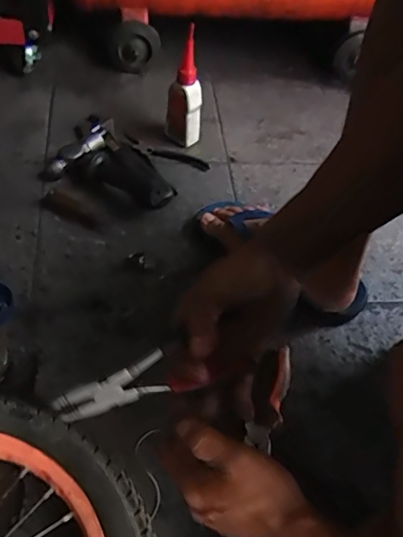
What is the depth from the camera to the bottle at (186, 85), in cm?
82.4
